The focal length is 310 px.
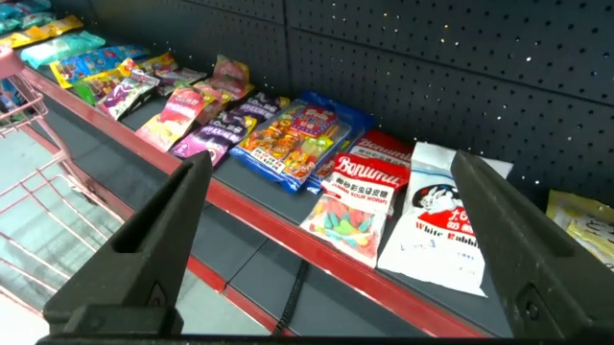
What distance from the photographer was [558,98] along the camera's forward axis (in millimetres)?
460

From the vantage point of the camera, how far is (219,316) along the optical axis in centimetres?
91.8

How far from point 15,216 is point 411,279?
56.08 inches

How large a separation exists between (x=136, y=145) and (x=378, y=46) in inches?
21.48

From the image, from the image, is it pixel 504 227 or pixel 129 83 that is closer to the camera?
pixel 504 227

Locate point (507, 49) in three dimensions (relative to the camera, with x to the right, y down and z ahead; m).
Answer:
(0.287, -0.176, 0.456)

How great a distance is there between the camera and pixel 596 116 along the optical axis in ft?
1.472

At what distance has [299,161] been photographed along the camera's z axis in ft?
1.843

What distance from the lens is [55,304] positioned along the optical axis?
6.6 centimetres

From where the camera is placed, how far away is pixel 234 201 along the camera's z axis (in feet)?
1.843

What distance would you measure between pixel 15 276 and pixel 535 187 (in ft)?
4.768

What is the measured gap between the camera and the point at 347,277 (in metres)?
0.471

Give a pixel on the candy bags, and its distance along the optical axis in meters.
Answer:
(288,125), 0.632 meters

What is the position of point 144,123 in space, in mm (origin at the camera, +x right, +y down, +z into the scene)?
(-374, -111, 722)

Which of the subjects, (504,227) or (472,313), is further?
(472,313)

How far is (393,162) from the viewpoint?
572 millimetres

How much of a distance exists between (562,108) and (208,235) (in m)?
0.898

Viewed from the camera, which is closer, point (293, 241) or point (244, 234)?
point (293, 241)
